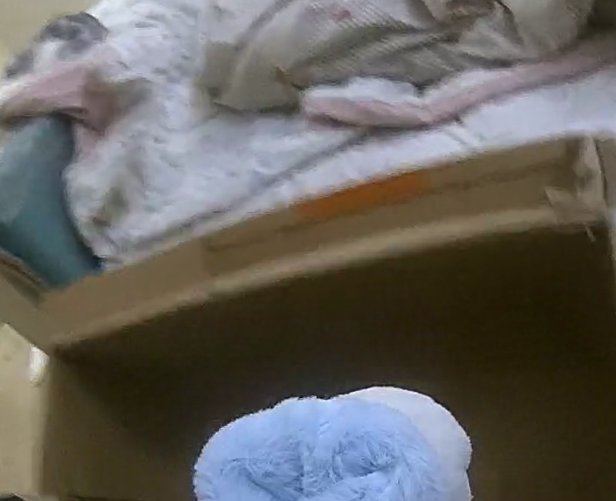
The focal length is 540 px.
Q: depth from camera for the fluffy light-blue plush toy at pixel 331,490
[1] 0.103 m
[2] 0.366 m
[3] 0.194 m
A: 1
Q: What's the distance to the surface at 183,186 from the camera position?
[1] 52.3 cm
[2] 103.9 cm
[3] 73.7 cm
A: 3
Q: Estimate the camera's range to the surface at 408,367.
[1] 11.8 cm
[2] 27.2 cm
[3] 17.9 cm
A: 2
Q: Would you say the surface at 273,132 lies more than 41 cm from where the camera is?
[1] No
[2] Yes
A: 2
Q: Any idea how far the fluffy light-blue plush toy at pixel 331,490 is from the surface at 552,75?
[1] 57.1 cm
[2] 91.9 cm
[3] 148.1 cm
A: 1
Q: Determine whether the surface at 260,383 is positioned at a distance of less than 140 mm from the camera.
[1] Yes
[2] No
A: 2
